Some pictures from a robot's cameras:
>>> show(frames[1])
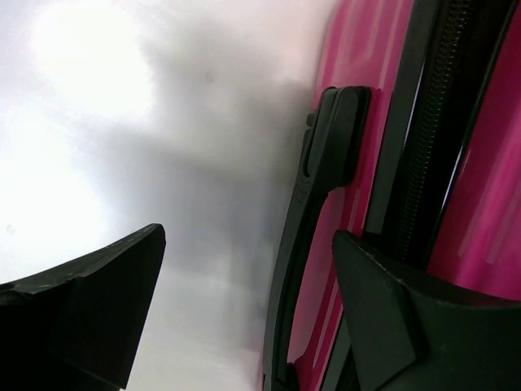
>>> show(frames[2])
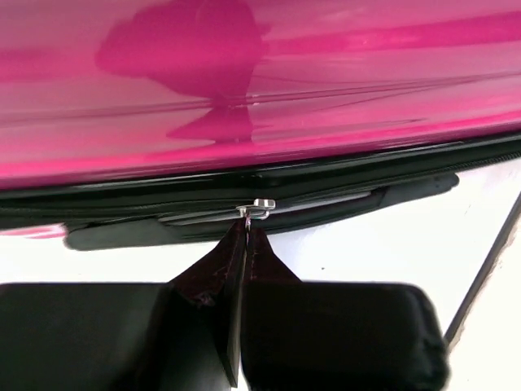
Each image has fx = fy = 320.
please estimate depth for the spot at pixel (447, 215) roughly 26.8 centimetres
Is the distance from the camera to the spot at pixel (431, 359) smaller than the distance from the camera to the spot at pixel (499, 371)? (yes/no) yes
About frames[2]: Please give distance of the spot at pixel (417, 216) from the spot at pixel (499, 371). roughly 12.8 centimetres
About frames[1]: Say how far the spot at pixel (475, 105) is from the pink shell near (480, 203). roughly 3.1 centimetres
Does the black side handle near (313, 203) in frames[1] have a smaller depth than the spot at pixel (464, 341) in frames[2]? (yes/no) yes
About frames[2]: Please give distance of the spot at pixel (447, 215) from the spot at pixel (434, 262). roughly 4.3 centimetres
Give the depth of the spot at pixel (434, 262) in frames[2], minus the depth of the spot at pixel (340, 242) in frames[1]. 12.3 centimetres
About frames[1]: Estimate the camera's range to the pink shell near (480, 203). roughly 10.1 centimetres
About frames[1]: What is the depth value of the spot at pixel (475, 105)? roughly 10.1 centimetres
